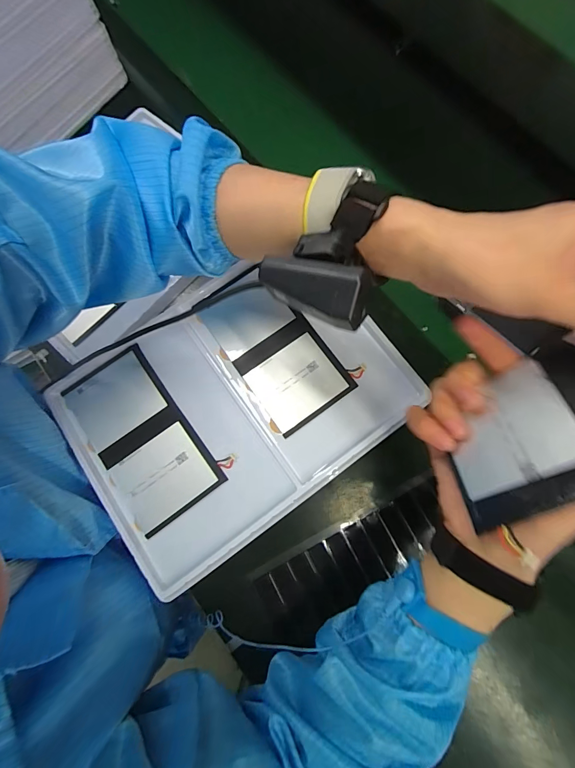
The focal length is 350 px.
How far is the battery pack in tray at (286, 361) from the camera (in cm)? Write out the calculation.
Edge pixels: (227, 291), (317, 415)
Actual size ≈ 16.1 cm
Size in the image = √((317 − 227)² + (415 − 291)²) = 153 px
Depth = focal length × actual size ÷ size in the image = 350 × 16.1 ÷ 153 = 36.8 cm
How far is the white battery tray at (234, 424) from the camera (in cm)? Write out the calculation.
Edge pixels: (100, 500), (372, 319)
Actual size ≈ 33.7 cm
Size in the image = √((372 − 100)² + (500 − 319)²) = 327 px
Depth = focal length × actual size ÷ size in the image = 350 × 33.7 ÷ 327 = 36.1 cm
